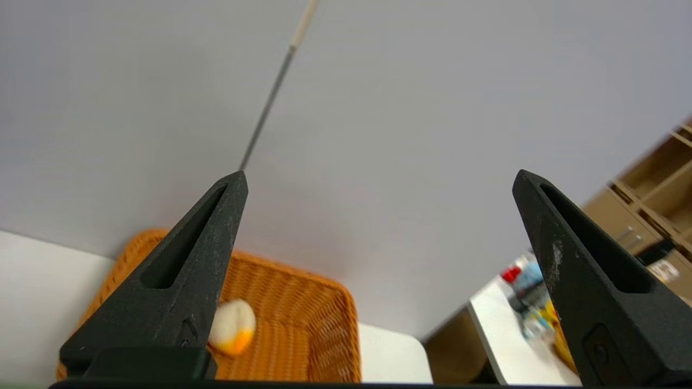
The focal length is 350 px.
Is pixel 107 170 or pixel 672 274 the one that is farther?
pixel 672 274

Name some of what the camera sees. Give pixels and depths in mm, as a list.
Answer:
- orange basket [280,324]: 507 mm

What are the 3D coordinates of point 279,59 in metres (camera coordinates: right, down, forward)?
(-0.063, -0.126, 0.319)

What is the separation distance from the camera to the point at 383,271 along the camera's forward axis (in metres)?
0.51

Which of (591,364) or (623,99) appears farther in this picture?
(623,99)

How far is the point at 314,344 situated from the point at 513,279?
66.0 cm

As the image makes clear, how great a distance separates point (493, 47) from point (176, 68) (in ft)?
0.96

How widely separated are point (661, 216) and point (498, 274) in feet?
7.43

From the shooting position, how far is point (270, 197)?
0.42 meters

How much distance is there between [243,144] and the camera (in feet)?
1.22

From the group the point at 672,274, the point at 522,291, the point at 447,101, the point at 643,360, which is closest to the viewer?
the point at 643,360

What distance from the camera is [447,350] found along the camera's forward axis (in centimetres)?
174.8

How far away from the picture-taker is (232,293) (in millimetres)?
480

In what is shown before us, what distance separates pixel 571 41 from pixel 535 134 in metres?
0.10

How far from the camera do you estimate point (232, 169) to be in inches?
15.39

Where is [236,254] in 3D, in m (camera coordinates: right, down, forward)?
(-0.148, 0.076, 0.461)

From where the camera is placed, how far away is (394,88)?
340 millimetres

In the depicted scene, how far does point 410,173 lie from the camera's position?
15.91 inches
